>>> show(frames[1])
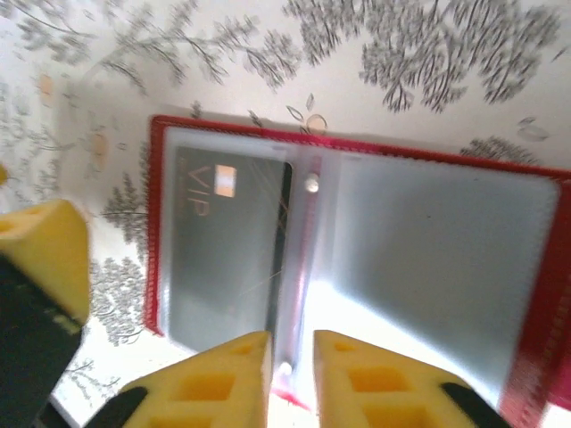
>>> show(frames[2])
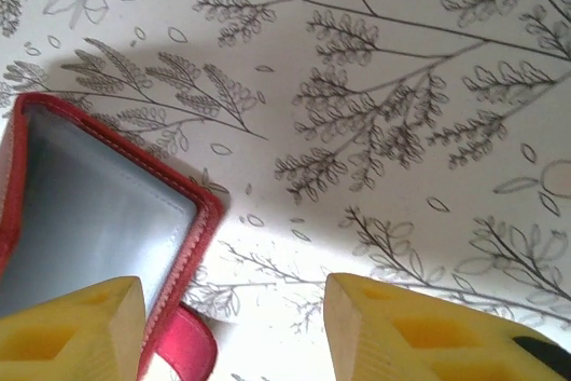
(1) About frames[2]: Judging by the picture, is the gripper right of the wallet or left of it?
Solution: right
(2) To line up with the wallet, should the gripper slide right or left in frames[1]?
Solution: right
